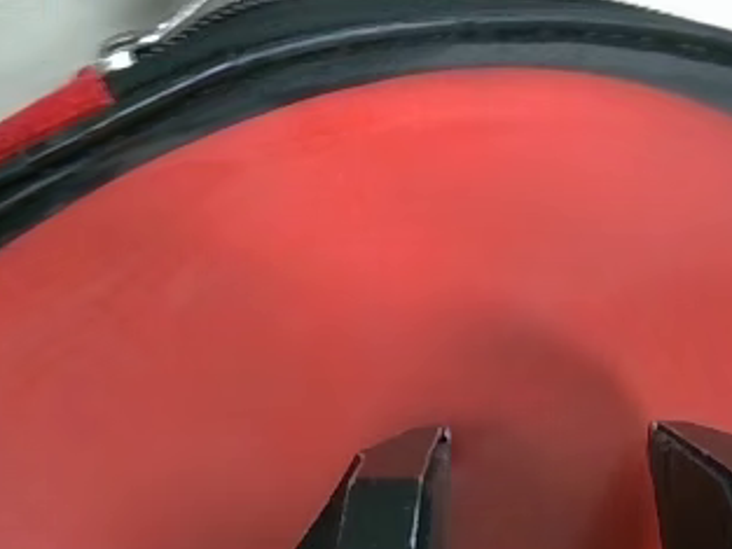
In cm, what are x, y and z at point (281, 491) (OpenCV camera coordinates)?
(-0.9, 2.3, 9.7)

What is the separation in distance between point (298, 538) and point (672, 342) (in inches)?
1.93

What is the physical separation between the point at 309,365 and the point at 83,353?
0.95 inches

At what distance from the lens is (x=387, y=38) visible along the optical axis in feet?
0.38

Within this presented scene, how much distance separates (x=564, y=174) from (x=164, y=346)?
0.170ft

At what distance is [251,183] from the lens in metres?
0.11

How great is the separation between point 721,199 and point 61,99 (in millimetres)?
80

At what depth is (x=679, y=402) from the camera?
104 millimetres

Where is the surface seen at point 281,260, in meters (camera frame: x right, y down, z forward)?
(-0.009, -0.001, 0.106)

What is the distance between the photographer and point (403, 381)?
102 mm

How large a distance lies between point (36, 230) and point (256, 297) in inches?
0.99

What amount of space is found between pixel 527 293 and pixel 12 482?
0.06m

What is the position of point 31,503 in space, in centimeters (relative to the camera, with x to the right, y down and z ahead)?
(-3.4, 2.3, 9.4)

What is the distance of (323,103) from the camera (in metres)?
0.11

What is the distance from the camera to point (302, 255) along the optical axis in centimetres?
10.7

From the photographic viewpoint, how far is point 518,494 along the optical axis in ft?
0.32

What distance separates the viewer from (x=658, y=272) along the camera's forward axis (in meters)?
0.11

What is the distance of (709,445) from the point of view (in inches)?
3.26
